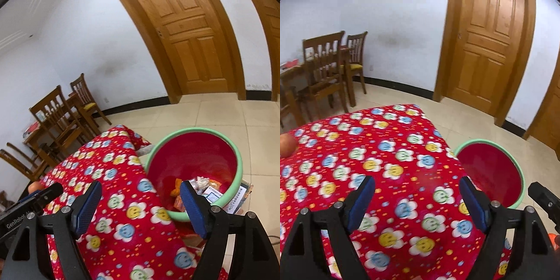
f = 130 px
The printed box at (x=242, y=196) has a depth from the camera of 1.1 ft.
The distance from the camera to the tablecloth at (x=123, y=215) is 0.7 ft.
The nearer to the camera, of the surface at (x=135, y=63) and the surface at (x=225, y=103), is the surface at (x=225, y=103).
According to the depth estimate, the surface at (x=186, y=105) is 5.0 ft from the camera.
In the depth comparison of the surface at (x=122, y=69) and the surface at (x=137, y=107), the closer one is the surface at (x=122, y=69).
